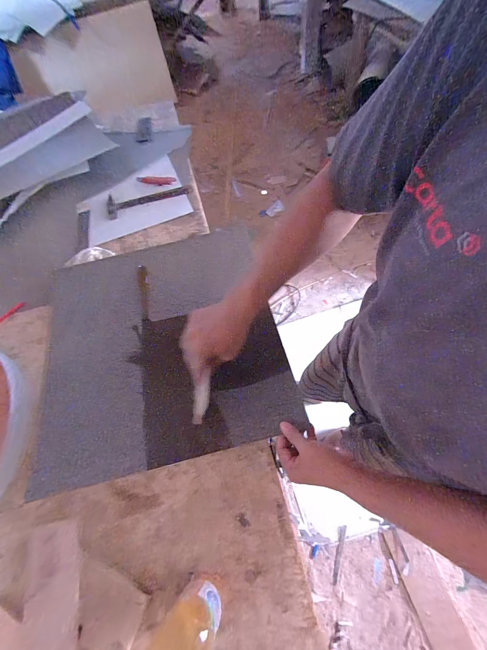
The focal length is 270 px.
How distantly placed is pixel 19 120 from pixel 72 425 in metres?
1.118

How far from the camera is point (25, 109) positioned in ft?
3.036

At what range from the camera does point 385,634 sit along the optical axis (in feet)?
3.028

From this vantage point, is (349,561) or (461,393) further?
(349,561)

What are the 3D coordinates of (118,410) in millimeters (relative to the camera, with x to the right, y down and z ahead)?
(-249, 170, 528)

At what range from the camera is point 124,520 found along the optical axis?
0.484 meters

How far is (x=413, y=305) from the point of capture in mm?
350

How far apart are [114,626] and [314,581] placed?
894 millimetres

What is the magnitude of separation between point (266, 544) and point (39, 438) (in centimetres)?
48.8

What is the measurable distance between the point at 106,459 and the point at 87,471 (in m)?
0.037

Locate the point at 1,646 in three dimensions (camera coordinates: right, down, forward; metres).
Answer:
(-0.376, 0.501, 0.415)

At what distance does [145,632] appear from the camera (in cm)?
41.5

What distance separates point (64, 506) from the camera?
47.4 centimetres

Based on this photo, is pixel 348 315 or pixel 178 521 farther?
pixel 348 315

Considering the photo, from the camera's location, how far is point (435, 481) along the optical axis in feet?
1.081

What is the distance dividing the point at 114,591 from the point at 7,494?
0.869 feet

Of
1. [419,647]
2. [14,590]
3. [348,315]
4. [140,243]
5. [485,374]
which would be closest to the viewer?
[485,374]

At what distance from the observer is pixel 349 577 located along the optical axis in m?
0.999

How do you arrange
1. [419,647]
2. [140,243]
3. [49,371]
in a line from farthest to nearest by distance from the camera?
[419,647] → [140,243] → [49,371]

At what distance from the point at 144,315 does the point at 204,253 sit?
0.692ft

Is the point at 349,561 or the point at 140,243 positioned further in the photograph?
the point at 349,561

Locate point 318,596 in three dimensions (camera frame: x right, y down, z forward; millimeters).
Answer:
(274, 991, 972)

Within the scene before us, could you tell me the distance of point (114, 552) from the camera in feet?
1.525
